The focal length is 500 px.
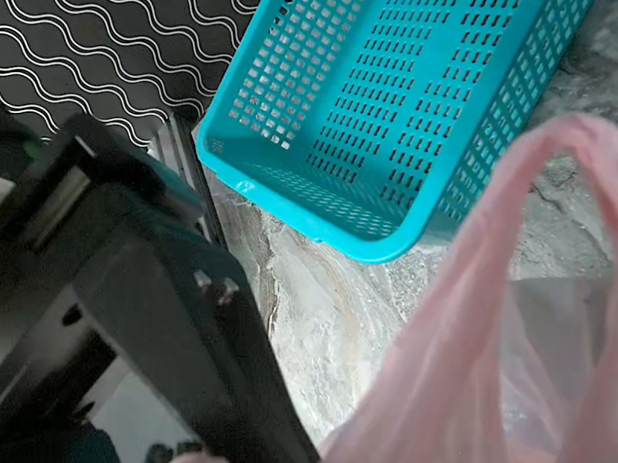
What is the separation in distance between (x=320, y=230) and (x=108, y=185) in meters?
0.258

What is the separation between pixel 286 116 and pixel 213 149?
0.089 metres

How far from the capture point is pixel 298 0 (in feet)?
1.621

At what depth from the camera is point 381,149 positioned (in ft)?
1.558

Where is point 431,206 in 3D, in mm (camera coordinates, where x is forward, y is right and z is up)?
(314, 65, 15)

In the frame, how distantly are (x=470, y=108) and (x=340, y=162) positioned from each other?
7.68 inches

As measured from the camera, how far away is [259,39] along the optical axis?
0.483 metres

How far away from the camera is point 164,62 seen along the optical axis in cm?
66.9

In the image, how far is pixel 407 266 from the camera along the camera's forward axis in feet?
1.414

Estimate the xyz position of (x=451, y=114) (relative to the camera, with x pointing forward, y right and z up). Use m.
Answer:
(0.442, 0.108, 0.091)

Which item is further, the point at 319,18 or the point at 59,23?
the point at 59,23

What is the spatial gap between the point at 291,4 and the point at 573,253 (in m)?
0.310

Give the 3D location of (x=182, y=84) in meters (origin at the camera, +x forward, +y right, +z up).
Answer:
(0.706, -0.188, 0.204)

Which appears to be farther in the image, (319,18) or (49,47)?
(49,47)

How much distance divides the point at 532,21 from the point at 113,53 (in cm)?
51.3

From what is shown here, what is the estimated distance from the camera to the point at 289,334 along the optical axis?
489mm

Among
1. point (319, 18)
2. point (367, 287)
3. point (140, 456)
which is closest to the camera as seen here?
point (140, 456)

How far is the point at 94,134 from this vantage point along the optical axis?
0.107 m

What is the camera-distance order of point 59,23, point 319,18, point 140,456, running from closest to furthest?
1. point 140,456
2. point 319,18
3. point 59,23

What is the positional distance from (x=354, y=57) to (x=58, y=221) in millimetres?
466

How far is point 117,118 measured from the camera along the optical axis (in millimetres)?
700

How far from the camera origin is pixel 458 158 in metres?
0.309

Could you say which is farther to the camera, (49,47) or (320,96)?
(49,47)
